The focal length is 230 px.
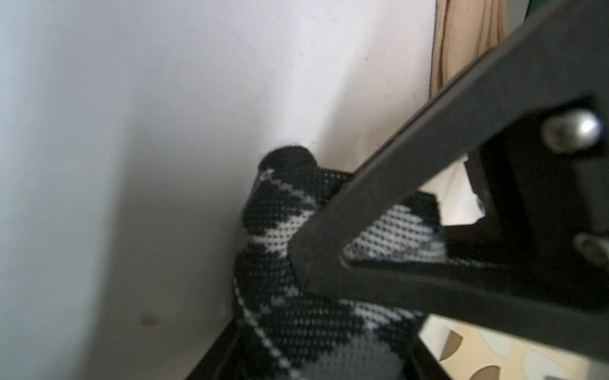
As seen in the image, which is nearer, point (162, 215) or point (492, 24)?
point (162, 215)

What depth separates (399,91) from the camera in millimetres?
122

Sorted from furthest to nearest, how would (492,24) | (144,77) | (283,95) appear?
(492,24)
(283,95)
(144,77)

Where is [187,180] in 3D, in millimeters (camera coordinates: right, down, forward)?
(-33, -3, 69)

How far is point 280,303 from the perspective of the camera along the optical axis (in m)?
0.06

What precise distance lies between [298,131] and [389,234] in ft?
0.16

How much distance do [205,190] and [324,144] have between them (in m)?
0.05

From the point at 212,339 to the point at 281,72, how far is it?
0.314 ft

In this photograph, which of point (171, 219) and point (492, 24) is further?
point (492, 24)

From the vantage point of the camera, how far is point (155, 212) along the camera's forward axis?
6.7cm

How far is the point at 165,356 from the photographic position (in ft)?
0.27

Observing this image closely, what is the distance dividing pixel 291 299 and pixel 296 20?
0.08 m

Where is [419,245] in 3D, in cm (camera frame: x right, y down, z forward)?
(3.0, 1.3, 6.0)

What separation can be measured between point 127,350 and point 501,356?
725 millimetres

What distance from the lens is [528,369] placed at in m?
0.48

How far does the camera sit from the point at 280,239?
0.07 metres

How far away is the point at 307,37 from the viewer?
7.6 centimetres

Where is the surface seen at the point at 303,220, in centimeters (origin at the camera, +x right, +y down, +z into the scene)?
(0.0, 0.8, 6.5)

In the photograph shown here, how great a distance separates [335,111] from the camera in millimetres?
95

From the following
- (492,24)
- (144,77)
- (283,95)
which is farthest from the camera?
(492,24)

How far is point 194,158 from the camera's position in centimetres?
6.8

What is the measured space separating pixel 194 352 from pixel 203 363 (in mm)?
32
